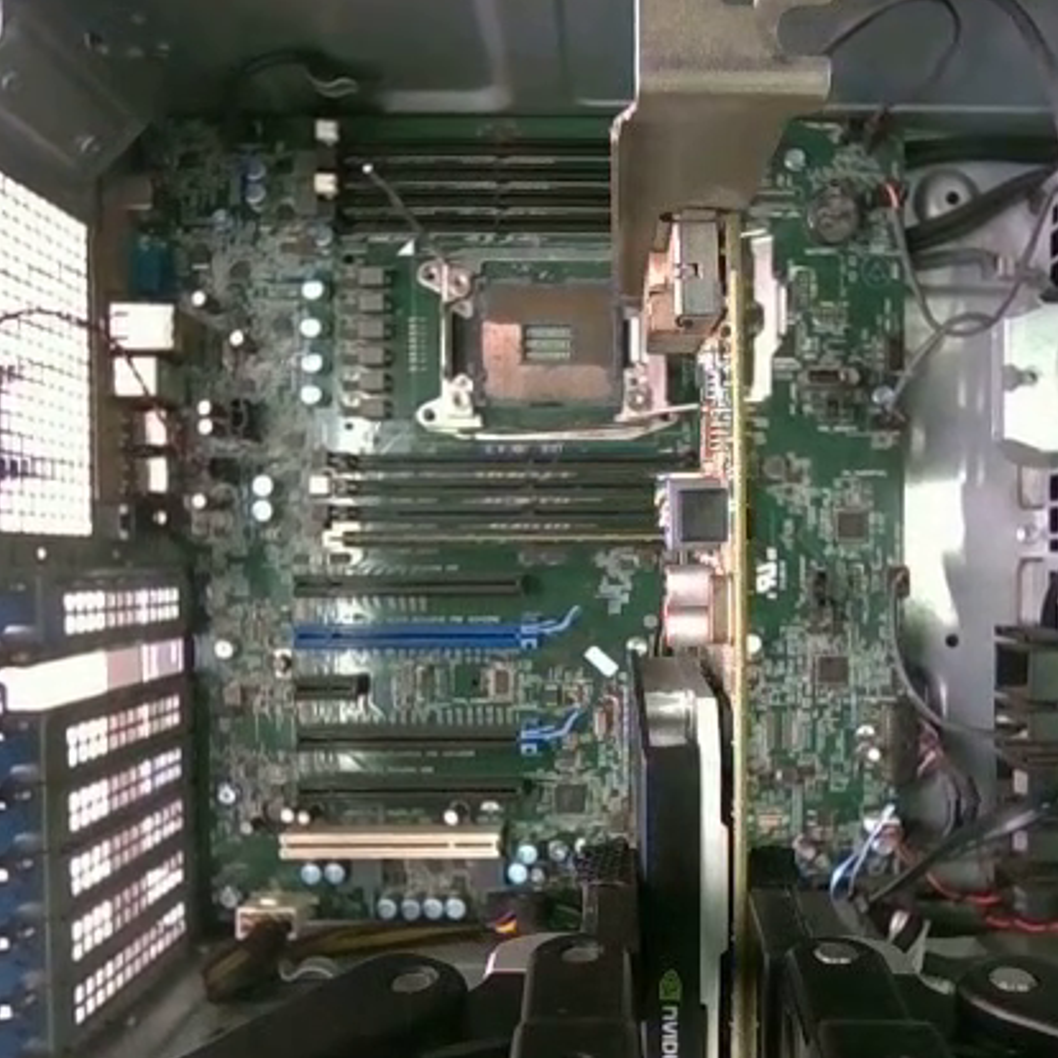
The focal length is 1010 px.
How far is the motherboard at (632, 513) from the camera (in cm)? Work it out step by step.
True size ≈ 28.5 cm
Endpoints: (188, 528), (901, 504)
Size in pixels = √((901 − 188)² + (528 − 504)²) = 713 px
Distance = focal length × true size / size in pixels = 1010 × 28.5 / 713 = 40.4 cm
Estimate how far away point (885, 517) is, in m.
0.41
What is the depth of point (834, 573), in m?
0.41
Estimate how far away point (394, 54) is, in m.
0.36
